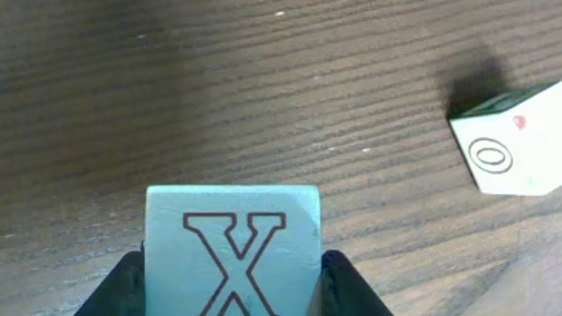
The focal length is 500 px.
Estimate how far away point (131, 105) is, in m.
0.164
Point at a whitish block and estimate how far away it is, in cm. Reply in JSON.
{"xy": [231, 235], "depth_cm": 8.4}
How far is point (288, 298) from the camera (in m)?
0.082
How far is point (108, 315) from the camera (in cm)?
6.9
